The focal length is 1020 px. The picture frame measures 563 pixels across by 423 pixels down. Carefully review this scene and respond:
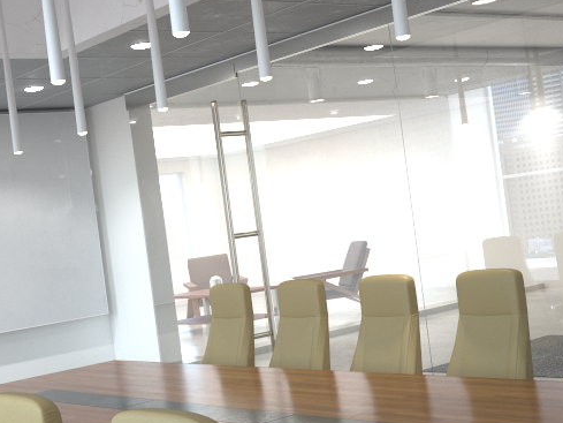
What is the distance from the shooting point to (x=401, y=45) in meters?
8.64

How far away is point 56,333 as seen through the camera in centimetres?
1192

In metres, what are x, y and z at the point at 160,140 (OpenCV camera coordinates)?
(-1.34, -0.79, 11.27)

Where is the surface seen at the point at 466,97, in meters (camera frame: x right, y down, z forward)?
(1.44, -0.89, 8.21)

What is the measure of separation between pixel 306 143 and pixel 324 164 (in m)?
0.29

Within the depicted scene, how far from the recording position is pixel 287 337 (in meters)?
7.28

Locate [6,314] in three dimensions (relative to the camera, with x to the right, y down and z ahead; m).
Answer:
(-3.10, 1.16, 11.28)

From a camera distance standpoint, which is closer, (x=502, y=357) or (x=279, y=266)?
(x=502, y=357)

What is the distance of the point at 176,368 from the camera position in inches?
282

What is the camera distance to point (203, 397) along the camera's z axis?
19.0 ft

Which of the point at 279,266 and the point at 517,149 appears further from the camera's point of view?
the point at 279,266

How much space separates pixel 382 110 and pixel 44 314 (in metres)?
4.96

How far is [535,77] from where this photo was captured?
774 centimetres

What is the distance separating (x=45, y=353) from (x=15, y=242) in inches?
54.5

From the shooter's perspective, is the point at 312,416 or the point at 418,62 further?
the point at 418,62

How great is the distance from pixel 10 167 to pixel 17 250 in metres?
0.95

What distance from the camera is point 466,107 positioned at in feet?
27.0

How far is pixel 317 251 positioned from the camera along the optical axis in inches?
378

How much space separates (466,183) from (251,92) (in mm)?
2688

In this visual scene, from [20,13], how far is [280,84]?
8.50ft

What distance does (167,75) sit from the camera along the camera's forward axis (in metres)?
10.8

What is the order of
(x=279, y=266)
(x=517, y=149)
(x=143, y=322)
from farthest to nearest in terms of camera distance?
(x=143, y=322), (x=279, y=266), (x=517, y=149)

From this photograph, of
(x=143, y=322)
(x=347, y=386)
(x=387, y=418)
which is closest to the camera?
(x=387, y=418)
